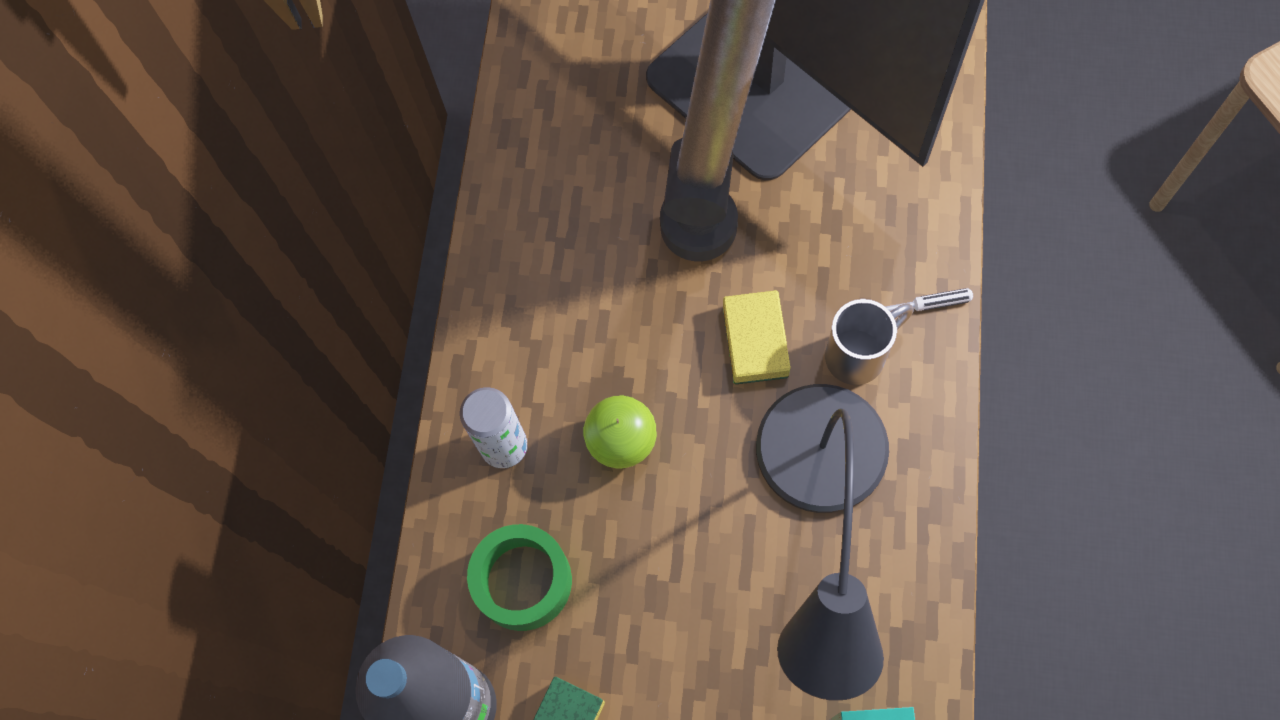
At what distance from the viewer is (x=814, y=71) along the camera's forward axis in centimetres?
138.1

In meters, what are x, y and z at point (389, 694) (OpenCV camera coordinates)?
(-0.203, 0.270, 1.018)

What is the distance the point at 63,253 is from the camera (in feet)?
3.81

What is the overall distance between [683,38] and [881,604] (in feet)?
2.38

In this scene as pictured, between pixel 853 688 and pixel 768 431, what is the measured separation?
382 millimetres

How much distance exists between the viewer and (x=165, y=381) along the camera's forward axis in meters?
1.39

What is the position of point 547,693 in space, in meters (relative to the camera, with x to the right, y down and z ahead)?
(-0.094, 0.341, 1.286)

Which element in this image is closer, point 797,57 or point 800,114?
point 797,57

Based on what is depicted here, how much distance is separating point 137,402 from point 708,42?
710 mm

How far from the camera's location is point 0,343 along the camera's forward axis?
1.07 metres

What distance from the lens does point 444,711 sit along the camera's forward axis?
108.5 centimetres

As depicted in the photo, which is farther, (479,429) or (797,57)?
(797,57)

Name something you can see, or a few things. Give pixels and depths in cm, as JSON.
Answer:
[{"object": "monitor", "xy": [848, 57], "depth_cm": 130.5}, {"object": "sponge", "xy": [756, 337], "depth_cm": 140.5}]

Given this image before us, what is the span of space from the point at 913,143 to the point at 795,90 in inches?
9.59

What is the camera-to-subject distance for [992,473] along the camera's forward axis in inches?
88.40

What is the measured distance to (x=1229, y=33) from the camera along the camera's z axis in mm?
2521

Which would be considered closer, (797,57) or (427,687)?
(427,687)

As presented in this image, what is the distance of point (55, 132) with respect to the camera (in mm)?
1130
